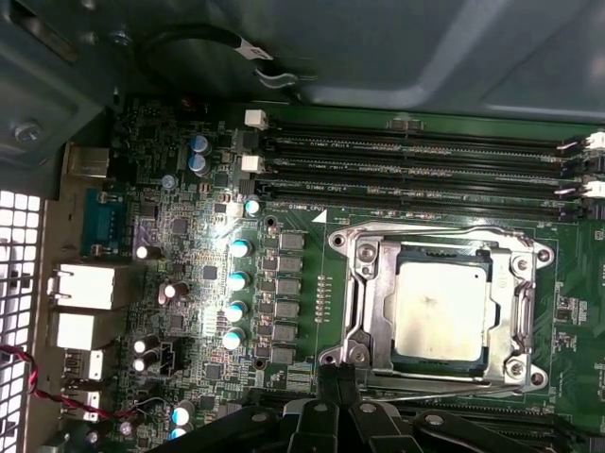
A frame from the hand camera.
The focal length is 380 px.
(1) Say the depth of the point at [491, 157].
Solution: Around 17.2 centimetres.
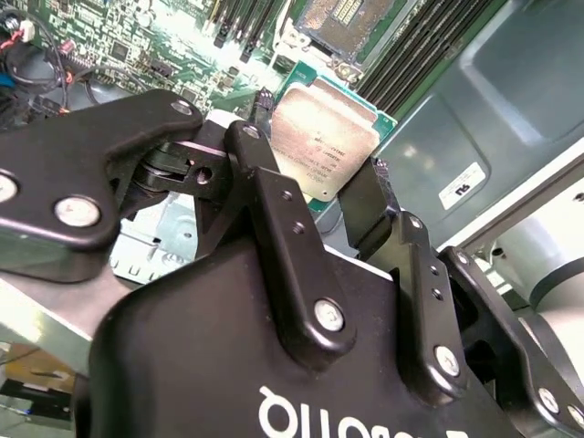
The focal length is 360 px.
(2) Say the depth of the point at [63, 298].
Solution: Around 6.3 centimetres.
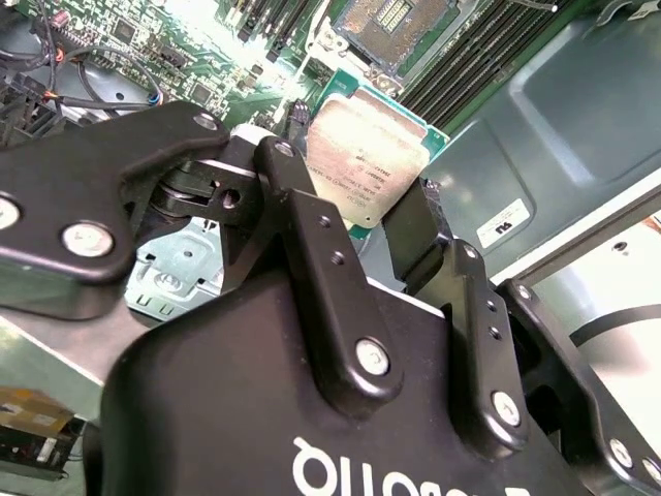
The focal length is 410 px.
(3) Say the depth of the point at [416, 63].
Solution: Around 27.1 centimetres.
